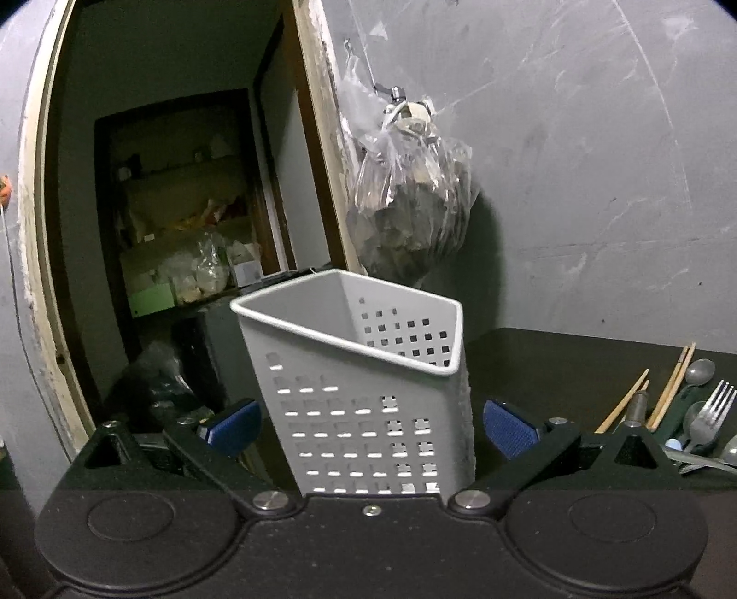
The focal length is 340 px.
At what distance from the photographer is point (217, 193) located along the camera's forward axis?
1699 millimetres

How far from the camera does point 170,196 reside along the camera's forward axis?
157.7 centimetres

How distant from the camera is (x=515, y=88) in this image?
0.43m

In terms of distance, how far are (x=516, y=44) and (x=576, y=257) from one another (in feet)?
1.20

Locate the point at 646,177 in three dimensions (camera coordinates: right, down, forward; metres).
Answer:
(0.356, -0.183, 0.314)

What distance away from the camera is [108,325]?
1.37 metres

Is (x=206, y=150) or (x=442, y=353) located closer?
(x=442, y=353)

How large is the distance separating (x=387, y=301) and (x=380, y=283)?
0.01 metres

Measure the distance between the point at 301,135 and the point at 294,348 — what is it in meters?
1.39

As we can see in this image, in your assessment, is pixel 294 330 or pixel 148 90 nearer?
pixel 294 330

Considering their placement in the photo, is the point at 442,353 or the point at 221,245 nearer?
the point at 442,353

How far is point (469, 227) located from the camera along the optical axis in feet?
2.09

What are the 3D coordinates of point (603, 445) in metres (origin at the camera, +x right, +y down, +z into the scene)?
(0.065, 0.036, 0.077)

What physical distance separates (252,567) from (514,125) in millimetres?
610

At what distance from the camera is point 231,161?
5.618 feet

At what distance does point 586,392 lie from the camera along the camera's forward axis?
0.32 metres

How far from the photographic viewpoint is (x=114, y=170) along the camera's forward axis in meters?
1.39

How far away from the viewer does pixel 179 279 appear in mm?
1637

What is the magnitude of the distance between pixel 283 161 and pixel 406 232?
1332mm

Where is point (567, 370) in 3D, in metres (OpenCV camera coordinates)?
(0.246, 0.065, 0.382)

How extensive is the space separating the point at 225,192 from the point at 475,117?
5.241 ft

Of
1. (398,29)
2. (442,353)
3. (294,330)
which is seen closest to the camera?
(294,330)

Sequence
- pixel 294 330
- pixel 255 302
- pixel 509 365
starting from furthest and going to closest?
pixel 509 365
pixel 255 302
pixel 294 330
